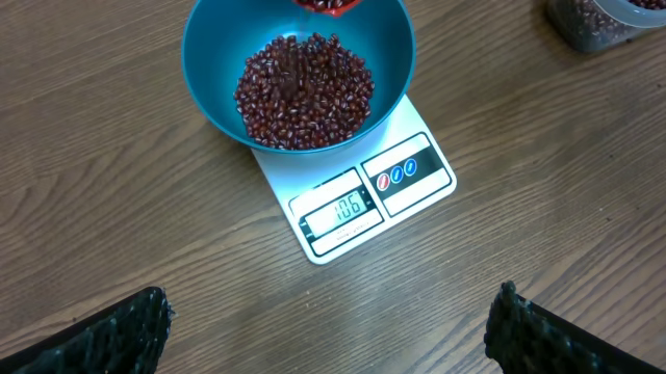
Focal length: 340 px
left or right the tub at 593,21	right
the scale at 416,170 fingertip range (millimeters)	231
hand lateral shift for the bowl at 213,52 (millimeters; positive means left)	96
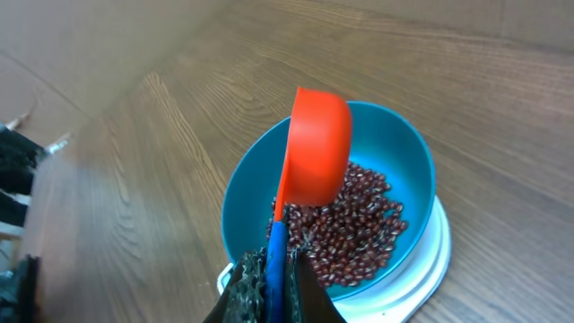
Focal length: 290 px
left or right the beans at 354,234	right
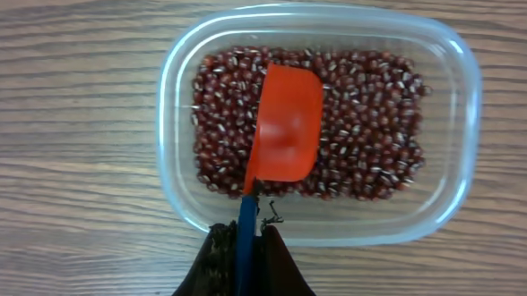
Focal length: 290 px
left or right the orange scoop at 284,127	right
